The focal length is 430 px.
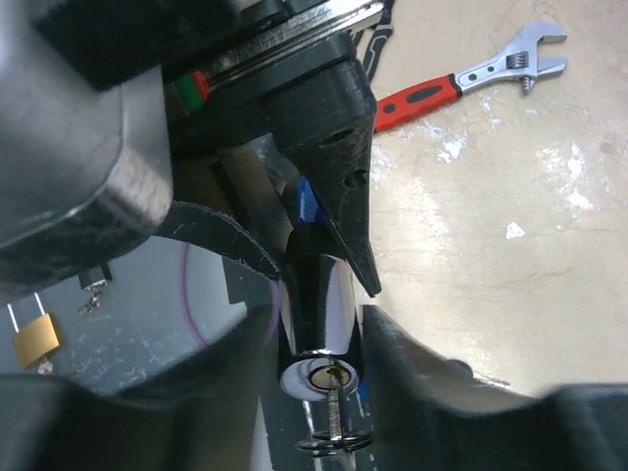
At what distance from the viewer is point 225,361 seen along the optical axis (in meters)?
0.090

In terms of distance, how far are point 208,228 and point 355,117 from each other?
0.057m

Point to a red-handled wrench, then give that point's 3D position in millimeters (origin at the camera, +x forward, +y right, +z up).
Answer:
[467,77], at (474, 169, 174)

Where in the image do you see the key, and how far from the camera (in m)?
(333, 399), 0.125 m

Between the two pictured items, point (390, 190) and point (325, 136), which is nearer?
point (325, 136)

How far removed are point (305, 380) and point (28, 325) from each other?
20.93 inches

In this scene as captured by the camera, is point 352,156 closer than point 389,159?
Yes

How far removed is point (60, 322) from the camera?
0.526 metres

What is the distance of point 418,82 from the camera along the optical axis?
49.9cm

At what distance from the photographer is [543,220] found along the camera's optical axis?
42.8 centimetres

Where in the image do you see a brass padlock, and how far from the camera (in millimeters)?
[35,340], 513 millimeters

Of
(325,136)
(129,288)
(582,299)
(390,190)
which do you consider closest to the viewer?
(325,136)

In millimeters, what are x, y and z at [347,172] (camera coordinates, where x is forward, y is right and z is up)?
(120, 9, 17)

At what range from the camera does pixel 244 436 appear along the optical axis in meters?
0.108

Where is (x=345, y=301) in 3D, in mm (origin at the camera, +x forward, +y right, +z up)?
(133, 10, -20)

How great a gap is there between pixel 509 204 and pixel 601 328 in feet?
0.469

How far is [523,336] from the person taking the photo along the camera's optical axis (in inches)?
16.03

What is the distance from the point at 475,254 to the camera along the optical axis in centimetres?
43.7

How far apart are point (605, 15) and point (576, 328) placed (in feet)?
1.118

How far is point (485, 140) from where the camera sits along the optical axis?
0.463m
